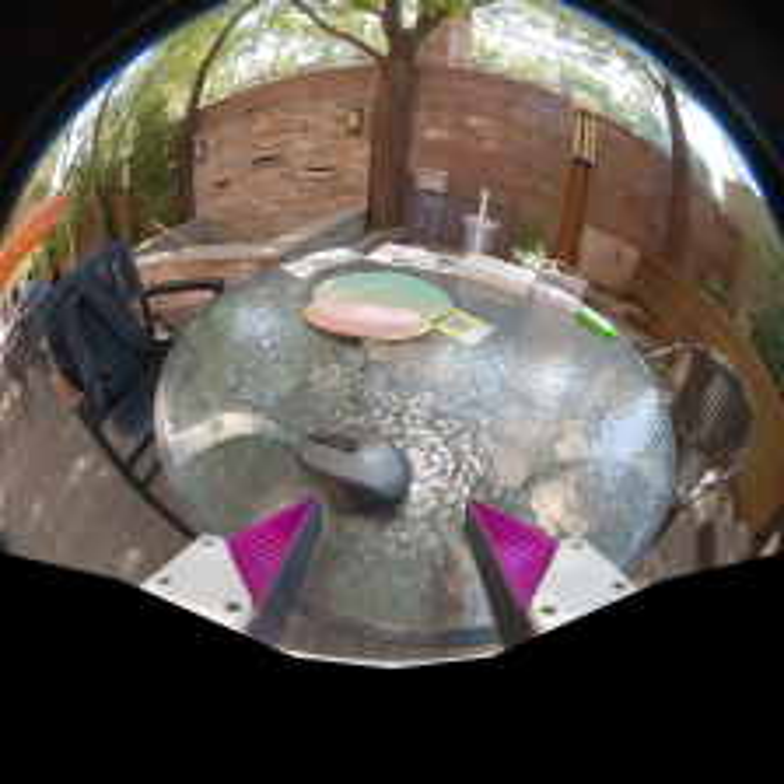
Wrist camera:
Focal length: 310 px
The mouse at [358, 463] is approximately 5.7 centimeters in width.
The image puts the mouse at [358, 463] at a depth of 20.8 centimeters.
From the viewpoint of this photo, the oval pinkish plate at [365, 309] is 39.3 centimeters away.
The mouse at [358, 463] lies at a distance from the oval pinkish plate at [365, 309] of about 24.3 centimeters.
